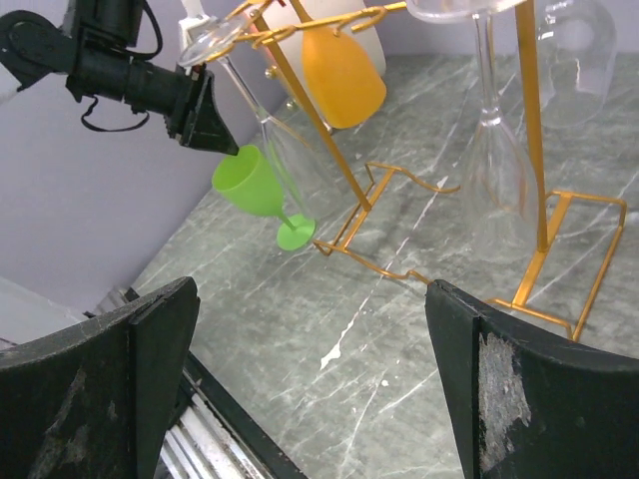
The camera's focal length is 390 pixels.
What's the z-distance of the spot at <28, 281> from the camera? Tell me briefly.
Close to 725 mm.
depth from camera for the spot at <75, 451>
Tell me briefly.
It's about 77 mm away.
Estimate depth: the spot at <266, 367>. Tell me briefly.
It's 543 mm away.
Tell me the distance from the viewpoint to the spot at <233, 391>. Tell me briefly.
Approximately 547 mm.
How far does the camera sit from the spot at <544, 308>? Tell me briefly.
The spot at <544, 308> sits about 417 mm away.
